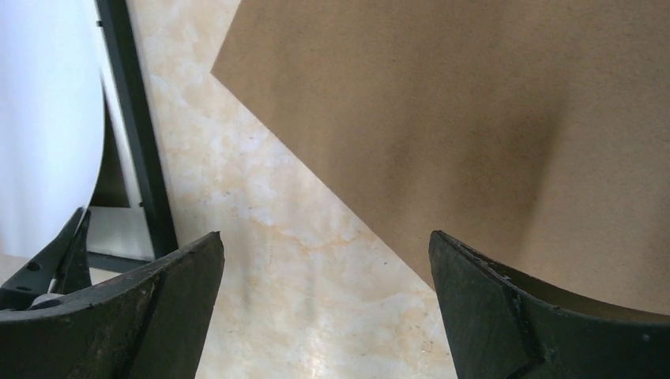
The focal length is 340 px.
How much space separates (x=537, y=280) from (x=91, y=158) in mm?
382

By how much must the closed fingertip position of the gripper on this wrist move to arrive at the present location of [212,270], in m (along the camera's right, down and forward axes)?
(-0.044, 0.010, -0.017)

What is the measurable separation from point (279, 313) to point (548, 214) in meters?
0.19

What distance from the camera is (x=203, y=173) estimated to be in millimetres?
263

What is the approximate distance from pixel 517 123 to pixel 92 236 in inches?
16.04

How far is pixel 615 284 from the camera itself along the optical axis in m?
0.15

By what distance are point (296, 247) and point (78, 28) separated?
27.3 cm

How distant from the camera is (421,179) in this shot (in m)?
0.18

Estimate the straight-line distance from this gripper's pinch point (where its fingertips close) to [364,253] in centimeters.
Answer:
6.8

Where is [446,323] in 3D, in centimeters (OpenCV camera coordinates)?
(4.2, 5.0, 12.8)

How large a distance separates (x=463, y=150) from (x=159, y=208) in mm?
247

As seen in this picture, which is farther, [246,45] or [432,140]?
[246,45]

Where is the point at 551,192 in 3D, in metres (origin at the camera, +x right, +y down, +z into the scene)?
(0.099, 0.000, 0.156)

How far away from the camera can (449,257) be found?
124mm

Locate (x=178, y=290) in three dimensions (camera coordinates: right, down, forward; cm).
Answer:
(-4.8, 3.0, 10.3)

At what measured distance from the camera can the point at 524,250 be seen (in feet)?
0.55

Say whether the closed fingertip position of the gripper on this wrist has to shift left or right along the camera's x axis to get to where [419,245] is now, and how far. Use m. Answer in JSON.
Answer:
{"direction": "right", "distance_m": 0.052}

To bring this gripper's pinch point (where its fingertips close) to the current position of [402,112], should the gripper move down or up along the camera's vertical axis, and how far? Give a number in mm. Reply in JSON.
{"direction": "up", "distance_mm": 62}

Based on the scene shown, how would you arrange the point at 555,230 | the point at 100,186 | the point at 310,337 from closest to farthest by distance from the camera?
the point at 555,230 < the point at 310,337 < the point at 100,186

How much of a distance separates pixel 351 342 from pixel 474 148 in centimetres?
15.2

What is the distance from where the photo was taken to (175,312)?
4.02 inches

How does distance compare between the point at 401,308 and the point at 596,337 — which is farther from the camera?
the point at 401,308

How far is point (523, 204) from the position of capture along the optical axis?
16.2 centimetres

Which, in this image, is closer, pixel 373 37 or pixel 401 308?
pixel 373 37

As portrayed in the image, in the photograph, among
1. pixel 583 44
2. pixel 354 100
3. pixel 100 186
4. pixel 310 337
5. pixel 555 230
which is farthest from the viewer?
pixel 100 186

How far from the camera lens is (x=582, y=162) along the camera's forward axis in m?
0.15

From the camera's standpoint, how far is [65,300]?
7.9 cm
